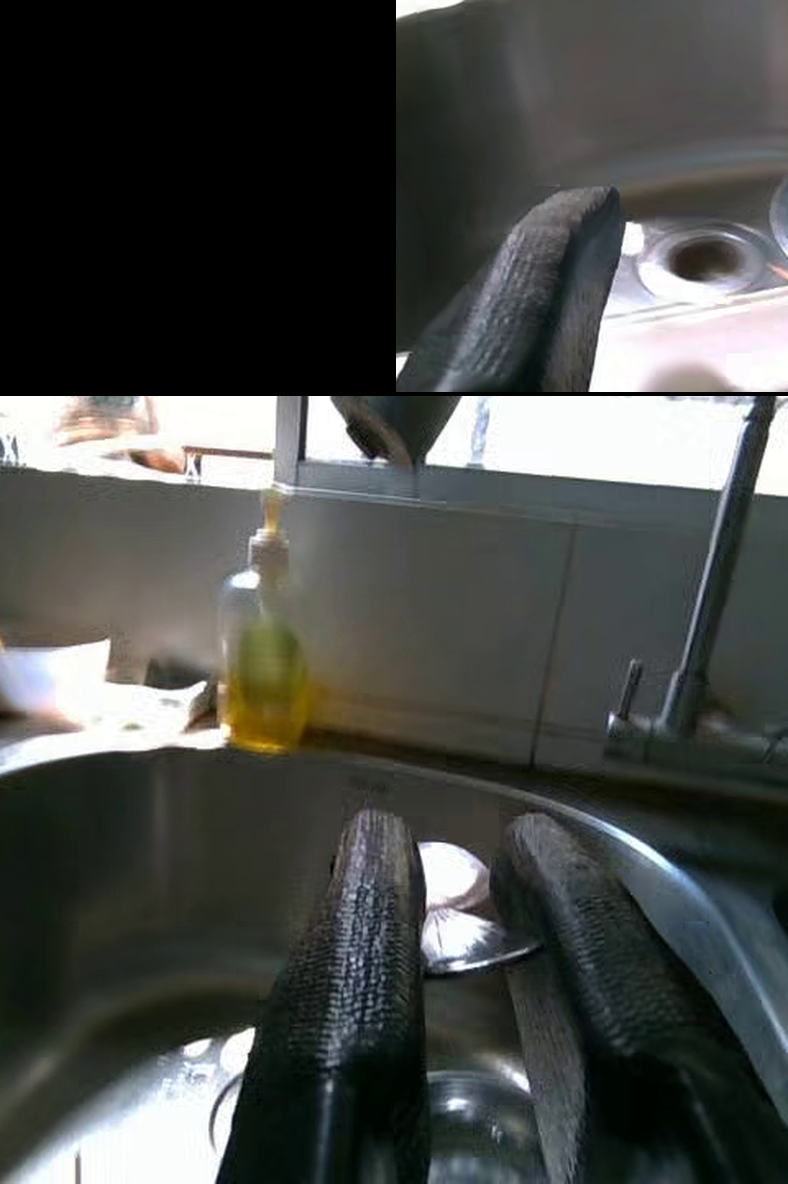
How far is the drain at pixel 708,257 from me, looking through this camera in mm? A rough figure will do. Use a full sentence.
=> The distance between the lens and the drain at pixel 708,257 is 492 millimetres.
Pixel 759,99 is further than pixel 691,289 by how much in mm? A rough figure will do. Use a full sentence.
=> Pixel 759,99 is more remote from the camera than pixel 691,289 by 77 millimetres.
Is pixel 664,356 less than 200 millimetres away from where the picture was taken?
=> yes
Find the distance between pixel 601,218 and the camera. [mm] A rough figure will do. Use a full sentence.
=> The camera is separated from pixel 601,218 by 96 millimetres.
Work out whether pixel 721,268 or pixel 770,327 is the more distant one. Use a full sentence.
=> Of the pair pixel 721,268 and pixel 770,327, the one farther out is pixel 721,268.
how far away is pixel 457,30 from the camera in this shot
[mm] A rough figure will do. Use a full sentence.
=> From the viewpoint of this photo, pixel 457,30 is 480 millimetres away.
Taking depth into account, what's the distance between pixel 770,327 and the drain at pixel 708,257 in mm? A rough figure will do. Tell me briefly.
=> Straight-line distance, pixel 770,327 to the drain at pixel 708,257: 391 millimetres.
